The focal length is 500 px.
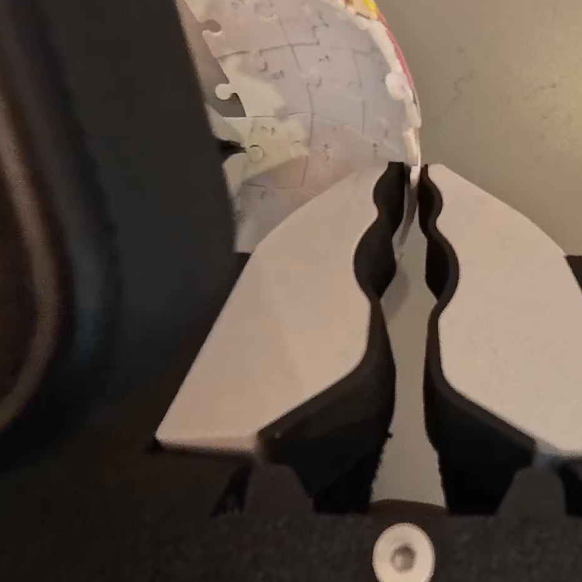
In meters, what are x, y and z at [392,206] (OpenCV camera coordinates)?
(0.025, -0.021, 0.118)

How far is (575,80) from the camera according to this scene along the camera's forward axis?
0.529 feet

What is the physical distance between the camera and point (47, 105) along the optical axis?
0.039 metres

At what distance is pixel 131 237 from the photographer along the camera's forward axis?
45mm

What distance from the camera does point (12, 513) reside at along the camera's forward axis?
218 millimetres

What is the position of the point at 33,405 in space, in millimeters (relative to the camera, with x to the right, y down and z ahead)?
(-18, 8, 44)

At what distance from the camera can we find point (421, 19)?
0.166m

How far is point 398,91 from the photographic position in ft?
0.355

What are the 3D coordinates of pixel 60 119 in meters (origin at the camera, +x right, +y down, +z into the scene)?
(-0.016, -0.013, 0.040)

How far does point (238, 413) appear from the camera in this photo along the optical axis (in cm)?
7.3

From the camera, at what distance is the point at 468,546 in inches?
2.04

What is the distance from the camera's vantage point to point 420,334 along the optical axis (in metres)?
0.208
